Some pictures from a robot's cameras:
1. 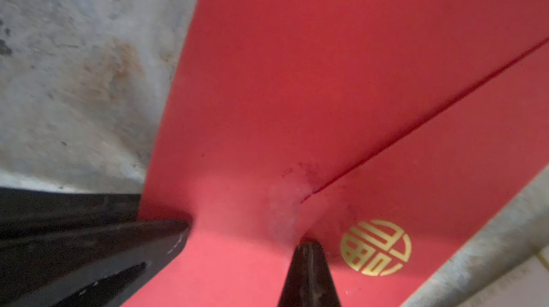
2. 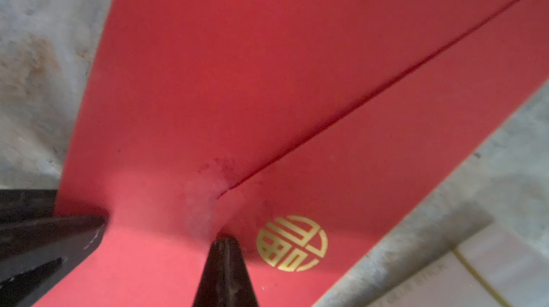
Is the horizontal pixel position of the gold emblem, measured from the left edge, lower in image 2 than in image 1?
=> yes
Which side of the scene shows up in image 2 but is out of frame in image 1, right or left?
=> right
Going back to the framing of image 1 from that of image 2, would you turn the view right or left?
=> left
